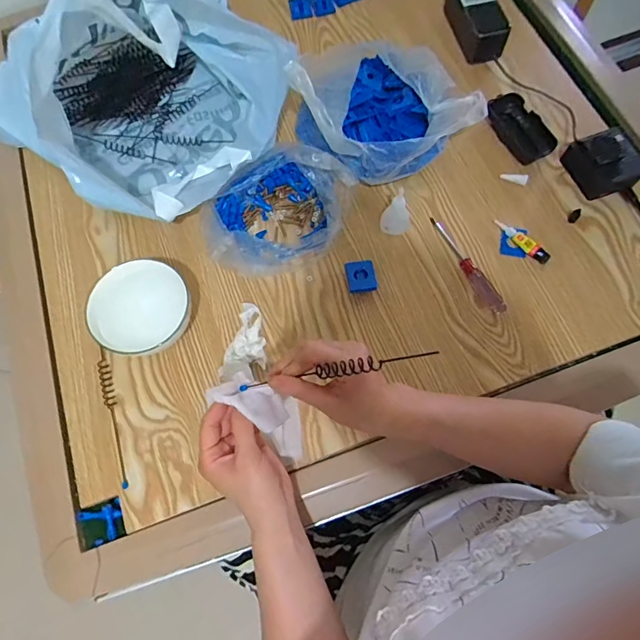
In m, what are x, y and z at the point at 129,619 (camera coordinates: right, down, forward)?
(-0.469, 0.738, 1.090)

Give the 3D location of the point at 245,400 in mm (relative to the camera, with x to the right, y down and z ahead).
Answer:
(-67, 73, 399)

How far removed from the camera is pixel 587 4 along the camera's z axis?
1.137 metres

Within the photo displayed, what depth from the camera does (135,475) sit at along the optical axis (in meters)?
0.490

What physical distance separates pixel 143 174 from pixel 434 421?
1.675 ft

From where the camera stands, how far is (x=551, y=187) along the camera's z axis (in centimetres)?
59.9

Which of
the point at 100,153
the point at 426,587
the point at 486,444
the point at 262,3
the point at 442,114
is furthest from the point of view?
the point at 262,3

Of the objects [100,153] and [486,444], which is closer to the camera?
[486,444]

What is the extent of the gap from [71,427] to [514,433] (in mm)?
483

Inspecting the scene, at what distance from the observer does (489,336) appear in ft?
1.755

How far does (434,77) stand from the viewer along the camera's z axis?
0.553 meters

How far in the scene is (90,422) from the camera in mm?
511

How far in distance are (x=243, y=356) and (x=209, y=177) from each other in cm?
25.8

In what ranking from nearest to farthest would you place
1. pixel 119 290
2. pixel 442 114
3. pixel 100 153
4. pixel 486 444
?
pixel 486 444 → pixel 119 290 → pixel 442 114 → pixel 100 153

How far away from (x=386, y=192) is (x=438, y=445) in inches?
13.61

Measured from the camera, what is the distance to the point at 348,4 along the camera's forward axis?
73.5cm

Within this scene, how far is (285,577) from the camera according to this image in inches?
15.39

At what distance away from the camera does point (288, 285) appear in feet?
1.848

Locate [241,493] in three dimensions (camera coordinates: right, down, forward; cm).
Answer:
(-6.9, 15.2, 38.7)

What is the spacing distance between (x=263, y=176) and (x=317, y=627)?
509 millimetres

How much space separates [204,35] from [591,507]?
28.07 inches

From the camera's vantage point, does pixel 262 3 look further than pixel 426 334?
Yes

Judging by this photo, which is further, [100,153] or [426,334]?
[100,153]
